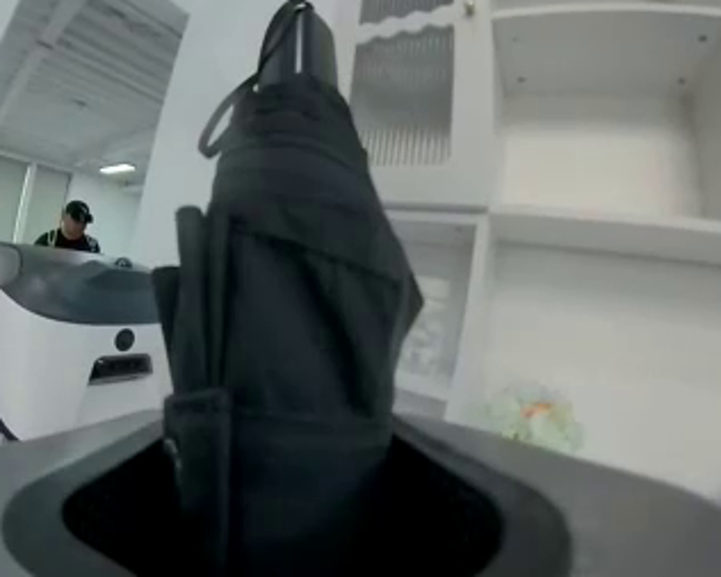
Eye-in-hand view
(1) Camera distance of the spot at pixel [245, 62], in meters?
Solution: 1.036 m
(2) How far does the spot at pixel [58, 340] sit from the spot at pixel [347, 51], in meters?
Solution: 0.813 m
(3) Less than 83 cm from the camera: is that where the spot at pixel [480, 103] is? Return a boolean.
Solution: true
